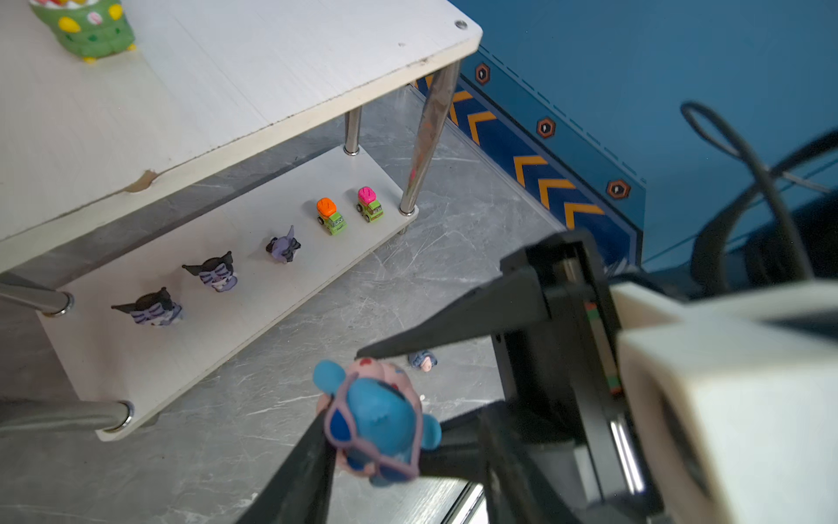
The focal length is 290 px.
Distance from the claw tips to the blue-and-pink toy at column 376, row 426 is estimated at 0.6 inches.
